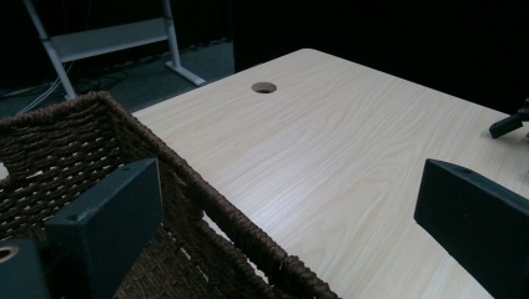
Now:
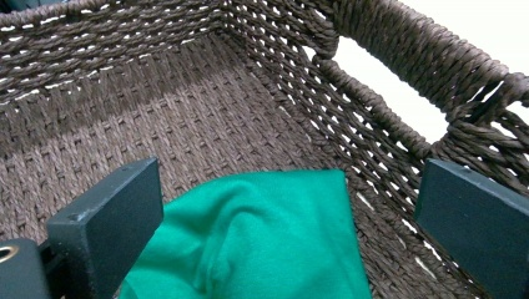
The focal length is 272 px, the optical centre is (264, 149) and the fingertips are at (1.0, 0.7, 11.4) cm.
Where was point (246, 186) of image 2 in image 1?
out of view
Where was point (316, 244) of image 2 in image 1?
out of view
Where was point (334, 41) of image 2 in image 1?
[196, 210]
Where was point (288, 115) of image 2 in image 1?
[188, 256]
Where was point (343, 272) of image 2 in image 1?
out of view
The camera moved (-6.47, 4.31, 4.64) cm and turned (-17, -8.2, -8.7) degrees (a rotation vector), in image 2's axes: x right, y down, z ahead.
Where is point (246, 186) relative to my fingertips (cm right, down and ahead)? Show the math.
In image 1: out of view, so can't triangulate
Depth ≈ 14.8 cm
Right of the camera = (x − centre x) × depth / focal length = (246 − 264) × 14.8 / 272 = -1.0 cm
Down from the camera = (y − centre y) × depth / focal length = (186 − 149) × 14.8 / 272 = 2.0 cm
Offset = (right, down, depth) − fingertips = (-1.0, 2.0, 14.8) − (1.0, 0.7, 11.4) = (-2.0, 1.3, 3.4) cm
Between the fingers? no
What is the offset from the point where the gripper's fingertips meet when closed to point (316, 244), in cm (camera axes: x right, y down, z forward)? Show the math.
In image 1: out of view, so can't triangulate
Depth ≈ 12.9 cm
Right of the camera = (x − centre x) × depth / focal length = (316 − 264) × 12.9 / 272 = 2.5 cm
Down from the camera = (y − centre y) × depth / focal length = (244 − 149) × 12.9 / 272 = 4.5 cm
Offset = (right, down, depth) − fingertips = (2.5, 4.5, 12.9) − (1.0, 0.7, 11.4) = (1.5, 3.8, 1.5) cm
Between the fingers? no
